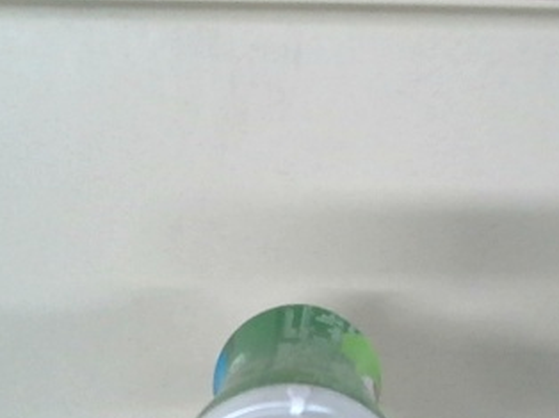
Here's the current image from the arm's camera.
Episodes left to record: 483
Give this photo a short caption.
Green container against a pale surface
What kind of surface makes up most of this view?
It's a plain, off-white surface with some soft grey shadows on it.
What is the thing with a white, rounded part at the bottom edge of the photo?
It looks like a container with a white lid and a mostly green label, partly cut off by the edge of the photo.
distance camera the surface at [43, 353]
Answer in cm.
29.7 centimeters
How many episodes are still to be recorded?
There are 483 episodes left to record.
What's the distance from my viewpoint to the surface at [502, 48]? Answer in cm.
25.9 centimeters
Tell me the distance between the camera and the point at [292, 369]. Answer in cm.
15.4 centimeters
